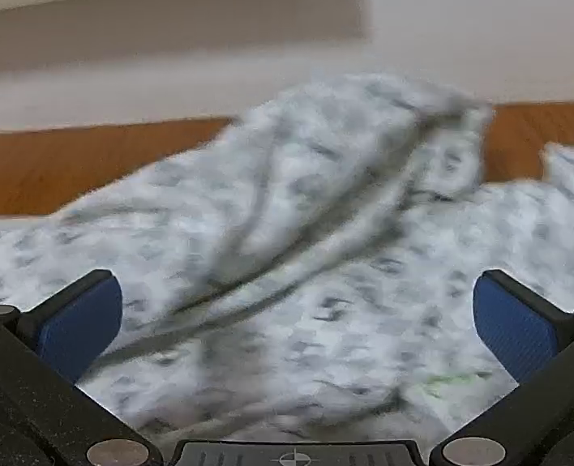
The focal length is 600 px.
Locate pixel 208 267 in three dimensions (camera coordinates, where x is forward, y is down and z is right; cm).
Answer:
(18.7, 1.1, -2.4)

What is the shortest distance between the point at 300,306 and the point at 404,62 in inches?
6.97

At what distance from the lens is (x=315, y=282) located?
0.636ft

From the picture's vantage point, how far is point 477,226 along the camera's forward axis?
0.640ft

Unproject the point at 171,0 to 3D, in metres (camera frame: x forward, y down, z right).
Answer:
(0.300, -0.121, -0.061)

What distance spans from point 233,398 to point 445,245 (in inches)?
3.30

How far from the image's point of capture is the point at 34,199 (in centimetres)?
28.2

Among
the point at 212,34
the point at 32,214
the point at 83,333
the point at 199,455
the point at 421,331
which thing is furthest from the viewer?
the point at 212,34

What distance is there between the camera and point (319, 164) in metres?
0.198

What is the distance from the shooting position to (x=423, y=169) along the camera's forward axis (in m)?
0.213

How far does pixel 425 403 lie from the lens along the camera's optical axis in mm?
152

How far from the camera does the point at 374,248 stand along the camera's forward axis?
20.2 centimetres

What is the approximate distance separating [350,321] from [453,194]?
6.1cm

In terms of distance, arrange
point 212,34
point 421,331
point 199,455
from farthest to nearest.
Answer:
point 212,34
point 421,331
point 199,455

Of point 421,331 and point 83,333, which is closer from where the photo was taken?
point 83,333

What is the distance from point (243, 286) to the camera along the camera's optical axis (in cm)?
19.3

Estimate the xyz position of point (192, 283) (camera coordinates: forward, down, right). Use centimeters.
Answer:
(18.6, 1.6, -2.9)

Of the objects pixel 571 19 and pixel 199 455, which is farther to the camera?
pixel 571 19

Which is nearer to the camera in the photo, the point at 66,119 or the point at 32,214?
the point at 32,214

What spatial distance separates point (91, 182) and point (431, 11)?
19.4 centimetres

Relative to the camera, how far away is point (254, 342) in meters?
0.180

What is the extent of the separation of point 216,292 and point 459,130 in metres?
0.108

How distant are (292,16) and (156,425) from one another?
0.725 ft
